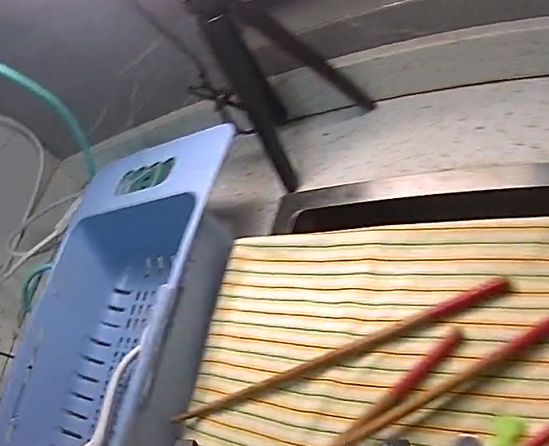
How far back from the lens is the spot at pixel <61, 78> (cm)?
52.6 cm.
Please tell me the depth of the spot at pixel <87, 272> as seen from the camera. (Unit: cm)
44.5 cm.
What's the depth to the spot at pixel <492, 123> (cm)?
35.1 cm.
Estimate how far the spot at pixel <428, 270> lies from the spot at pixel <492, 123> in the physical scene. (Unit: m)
0.153 m.
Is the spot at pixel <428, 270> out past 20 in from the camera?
Nope.
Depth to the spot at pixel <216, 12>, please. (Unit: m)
0.335 m.
